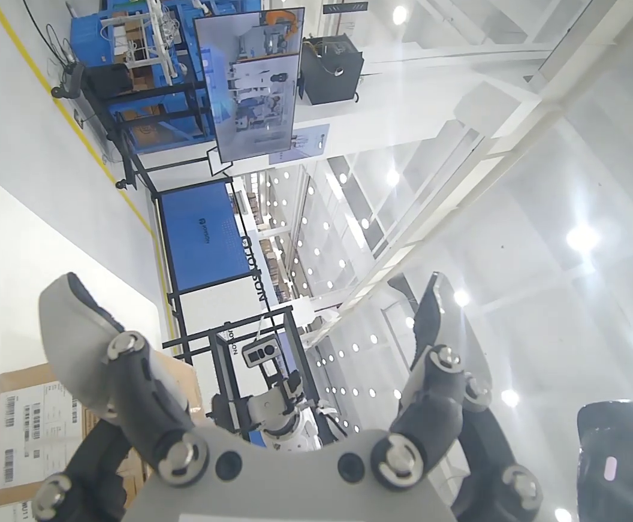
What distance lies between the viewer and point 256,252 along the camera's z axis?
3.817m

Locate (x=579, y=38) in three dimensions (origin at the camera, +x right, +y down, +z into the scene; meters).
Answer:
(3.562, -3.004, 3.755)

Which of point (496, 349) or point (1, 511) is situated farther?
point (496, 349)

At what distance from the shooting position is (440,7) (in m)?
4.426

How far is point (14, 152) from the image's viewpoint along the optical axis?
1.221m

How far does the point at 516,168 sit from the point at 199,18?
5731mm

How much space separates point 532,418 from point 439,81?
5.365 metres

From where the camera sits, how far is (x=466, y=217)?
576.3 centimetres

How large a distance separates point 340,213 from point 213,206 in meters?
3.073

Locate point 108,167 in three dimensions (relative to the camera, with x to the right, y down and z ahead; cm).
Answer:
(-189.9, -86.0, 242.2)

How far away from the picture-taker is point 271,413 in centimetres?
40.9

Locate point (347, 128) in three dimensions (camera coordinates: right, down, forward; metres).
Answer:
(0.439, -1.883, 4.113)

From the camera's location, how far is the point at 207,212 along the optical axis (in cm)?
375.6

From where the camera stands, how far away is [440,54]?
4.342 m

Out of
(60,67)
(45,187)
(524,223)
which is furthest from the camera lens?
(524,223)

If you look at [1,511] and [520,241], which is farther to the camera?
[520,241]

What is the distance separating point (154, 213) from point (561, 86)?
618.9cm

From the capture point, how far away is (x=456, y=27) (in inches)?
177.05

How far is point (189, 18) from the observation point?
3.421 metres

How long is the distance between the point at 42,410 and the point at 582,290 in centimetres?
590.3

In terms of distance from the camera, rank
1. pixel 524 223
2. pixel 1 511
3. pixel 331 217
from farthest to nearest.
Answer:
pixel 331 217 → pixel 524 223 → pixel 1 511

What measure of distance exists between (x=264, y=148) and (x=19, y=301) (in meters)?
3.099
